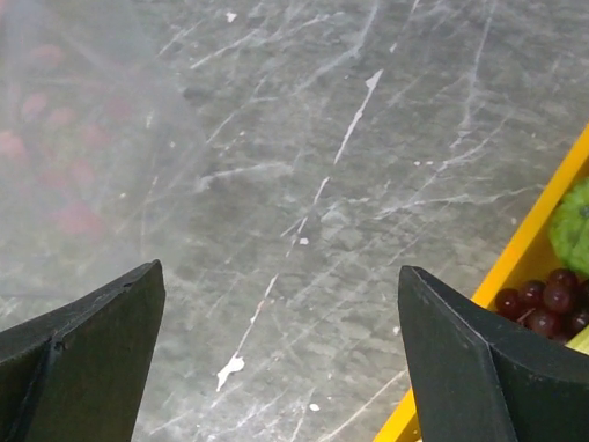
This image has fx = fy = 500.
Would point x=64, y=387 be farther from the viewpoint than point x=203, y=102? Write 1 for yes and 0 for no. 0
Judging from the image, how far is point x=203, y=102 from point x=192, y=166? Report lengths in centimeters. ~6.9 centimetres
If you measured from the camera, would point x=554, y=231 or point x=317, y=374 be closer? point x=554, y=231
